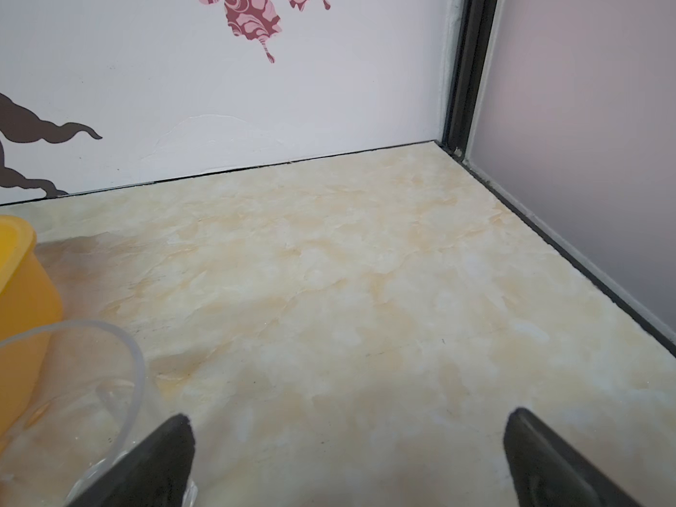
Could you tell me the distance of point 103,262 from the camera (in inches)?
11.90

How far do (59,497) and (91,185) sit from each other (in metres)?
0.380

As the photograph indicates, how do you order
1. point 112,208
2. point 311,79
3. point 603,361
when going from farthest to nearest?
1. point 311,79
2. point 112,208
3. point 603,361

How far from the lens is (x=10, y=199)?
42.2 centimetres

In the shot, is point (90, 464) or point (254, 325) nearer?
point (90, 464)

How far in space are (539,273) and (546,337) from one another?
0.202 feet

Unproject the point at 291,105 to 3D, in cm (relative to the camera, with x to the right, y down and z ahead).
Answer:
(-6.3, -19.1, 44.2)

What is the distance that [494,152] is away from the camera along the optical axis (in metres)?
0.441

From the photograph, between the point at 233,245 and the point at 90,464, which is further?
the point at 233,245

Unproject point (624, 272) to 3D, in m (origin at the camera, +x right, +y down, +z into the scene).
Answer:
(0.270, 0.016, 0.297)

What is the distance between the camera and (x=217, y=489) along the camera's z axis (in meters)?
0.170

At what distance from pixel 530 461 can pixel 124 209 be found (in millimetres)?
412

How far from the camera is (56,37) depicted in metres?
0.353

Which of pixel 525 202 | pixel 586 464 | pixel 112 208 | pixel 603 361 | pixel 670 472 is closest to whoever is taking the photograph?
pixel 586 464

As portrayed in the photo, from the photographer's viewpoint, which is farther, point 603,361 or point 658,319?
point 658,319

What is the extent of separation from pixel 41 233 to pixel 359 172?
344 millimetres

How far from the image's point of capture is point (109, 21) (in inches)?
13.98

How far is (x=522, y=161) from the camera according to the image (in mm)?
396

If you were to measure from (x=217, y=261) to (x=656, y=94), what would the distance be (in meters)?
0.388

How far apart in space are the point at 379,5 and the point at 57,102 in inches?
15.75

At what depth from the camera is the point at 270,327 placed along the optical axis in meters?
0.241

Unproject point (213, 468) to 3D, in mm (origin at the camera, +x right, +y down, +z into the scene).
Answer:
(-65, 106, 177)

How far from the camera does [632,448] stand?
6.72 inches
